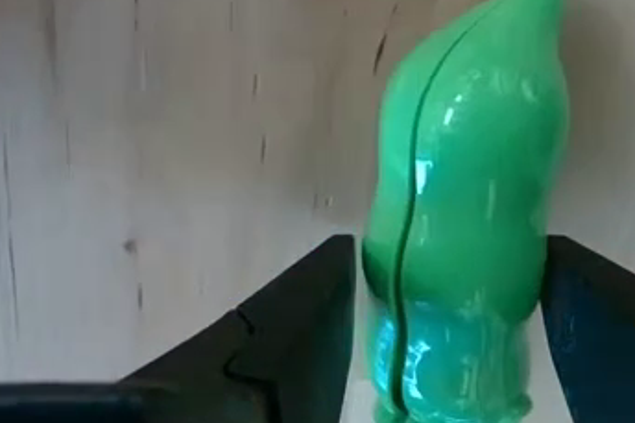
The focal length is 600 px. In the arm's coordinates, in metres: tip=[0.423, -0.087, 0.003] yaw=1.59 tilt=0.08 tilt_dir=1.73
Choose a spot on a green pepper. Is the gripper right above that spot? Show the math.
Green pepper: at (460, 202)
Spot straight below the gripper: (460, 267)
Offset right in the image ≈ -0.004 m
Offset up in the image ≈ 0.021 m
Image right, in the arm's axes = (cos(yaw), sin(yaw)) = (cos(1.59), sin(1.59)) = (-0.019, 1.000)
Image up, in the arm's axes = (-sin(yaw), cos(yaw)) = (-1.000, -0.019)
Move = offset right * image right + offset up * image up = -0.004 * (-0.019, 1.000) + 0.021 * (-1.000, -0.019) = (-0.021, -0.004) m
New position = tip + move = (0.423, -0.087) + (-0.021, -0.004) = (0.402, -0.091) m
Distance to move = sqrt((-0.021)^2 + (-0.004)^2) = 0.021 m
Lined up (within 0.02 m)? 0.021 >= 0.02, so no
